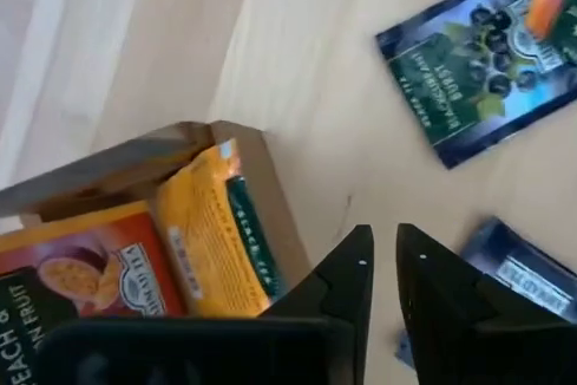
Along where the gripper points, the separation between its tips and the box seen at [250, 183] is 27mm.
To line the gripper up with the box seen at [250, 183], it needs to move 41mm left.
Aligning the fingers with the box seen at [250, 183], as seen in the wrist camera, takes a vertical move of 8mm up.
